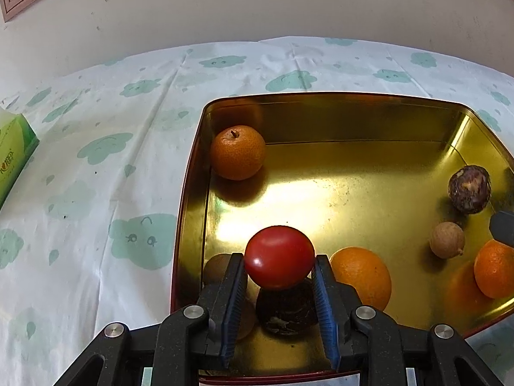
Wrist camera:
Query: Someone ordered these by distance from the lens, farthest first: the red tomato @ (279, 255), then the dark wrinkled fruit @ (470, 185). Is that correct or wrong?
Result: Wrong
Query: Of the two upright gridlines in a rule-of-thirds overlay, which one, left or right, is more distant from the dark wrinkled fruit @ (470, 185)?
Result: Left
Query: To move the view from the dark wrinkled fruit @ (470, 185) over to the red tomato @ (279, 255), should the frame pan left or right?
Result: Left
